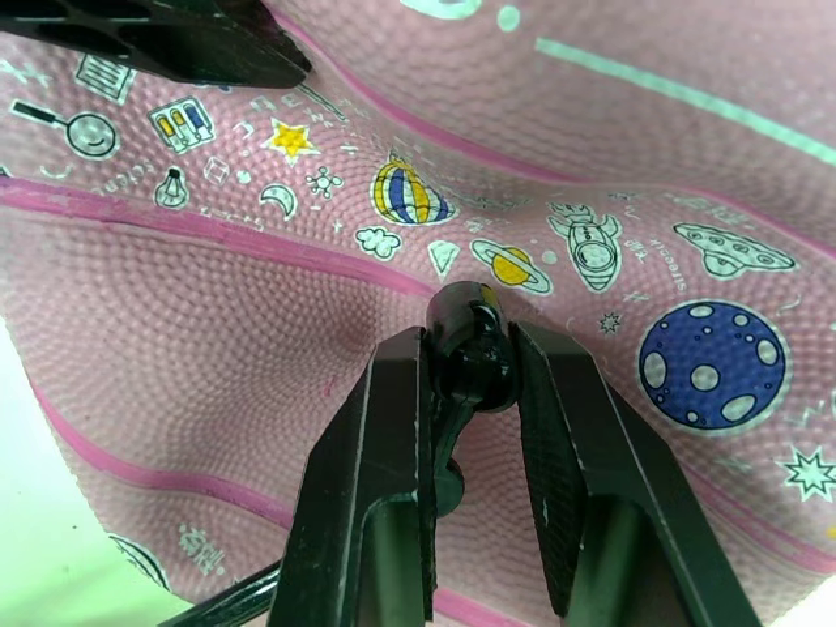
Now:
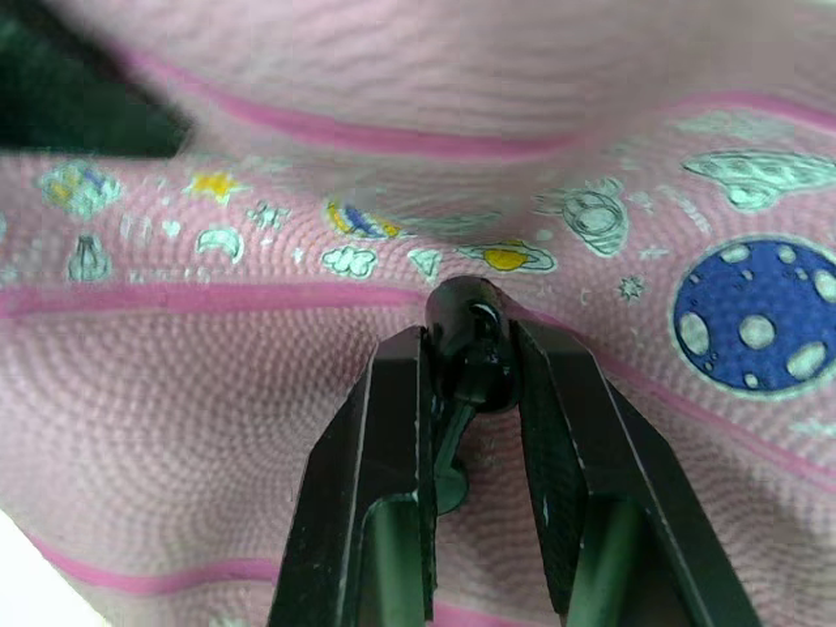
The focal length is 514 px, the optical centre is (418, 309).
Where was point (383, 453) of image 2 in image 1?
on the gripper
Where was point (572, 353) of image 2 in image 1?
on the gripper
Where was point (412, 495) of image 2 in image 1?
on the gripper
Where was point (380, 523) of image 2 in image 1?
on the gripper
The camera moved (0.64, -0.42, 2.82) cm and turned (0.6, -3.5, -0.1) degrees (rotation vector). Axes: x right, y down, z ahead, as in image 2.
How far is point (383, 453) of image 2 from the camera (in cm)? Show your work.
Same point in image 1: it moves with the camera, so can't triangulate
Depth by eye ≈ 6.4 cm
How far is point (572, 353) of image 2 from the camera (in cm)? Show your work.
Same point in image 1: it moves with the camera, so can't triangulate
Depth by eye ≈ 7.9 cm
